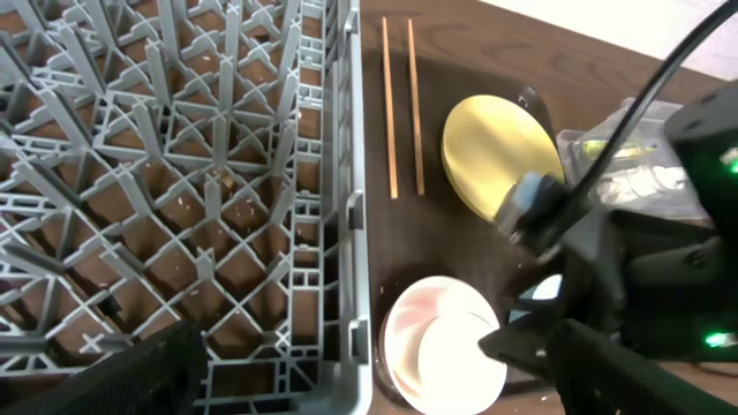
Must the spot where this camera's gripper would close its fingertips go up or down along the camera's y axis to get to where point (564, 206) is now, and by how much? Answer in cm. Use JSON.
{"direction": "up", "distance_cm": 3.4}

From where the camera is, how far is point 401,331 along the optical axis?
364 millimetres

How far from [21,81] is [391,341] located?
1.270 ft

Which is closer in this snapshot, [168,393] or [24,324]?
[168,393]

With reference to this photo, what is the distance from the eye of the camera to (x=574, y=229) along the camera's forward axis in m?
0.210

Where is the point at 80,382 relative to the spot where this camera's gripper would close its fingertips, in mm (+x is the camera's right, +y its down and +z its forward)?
(-48, -4, -33)

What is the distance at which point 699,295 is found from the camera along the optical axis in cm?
18.2

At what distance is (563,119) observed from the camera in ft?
1.868

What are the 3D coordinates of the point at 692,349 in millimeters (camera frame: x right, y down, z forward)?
(162, 72, 187)

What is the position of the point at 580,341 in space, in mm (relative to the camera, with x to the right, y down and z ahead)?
(46, 30, 82)

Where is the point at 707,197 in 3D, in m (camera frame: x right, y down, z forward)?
(0.141, -0.004, 0.156)

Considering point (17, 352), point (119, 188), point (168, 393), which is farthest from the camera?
point (119, 188)

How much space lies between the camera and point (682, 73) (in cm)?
76.5

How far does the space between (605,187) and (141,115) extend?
1.830 feet

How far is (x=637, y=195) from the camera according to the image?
51.7 cm

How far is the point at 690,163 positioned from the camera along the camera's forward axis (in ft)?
0.510

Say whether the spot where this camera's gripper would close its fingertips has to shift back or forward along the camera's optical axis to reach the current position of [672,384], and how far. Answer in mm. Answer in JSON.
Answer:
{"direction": "back", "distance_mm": 33}

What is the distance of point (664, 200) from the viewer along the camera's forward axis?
54.0 centimetres

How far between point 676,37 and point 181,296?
909 mm

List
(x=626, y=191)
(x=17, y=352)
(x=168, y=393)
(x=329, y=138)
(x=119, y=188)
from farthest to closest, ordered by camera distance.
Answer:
(x=626, y=191) > (x=329, y=138) > (x=119, y=188) > (x=17, y=352) > (x=168, y=393)

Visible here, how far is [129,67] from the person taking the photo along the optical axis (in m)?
0.341

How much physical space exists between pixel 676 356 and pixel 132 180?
1.103 ft

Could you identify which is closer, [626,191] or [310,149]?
[310,149]

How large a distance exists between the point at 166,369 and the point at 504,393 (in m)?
0.390

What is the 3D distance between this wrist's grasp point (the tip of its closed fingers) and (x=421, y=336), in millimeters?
294

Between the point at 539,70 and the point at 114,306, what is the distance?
2.058 feet

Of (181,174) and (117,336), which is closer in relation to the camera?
(117,336)
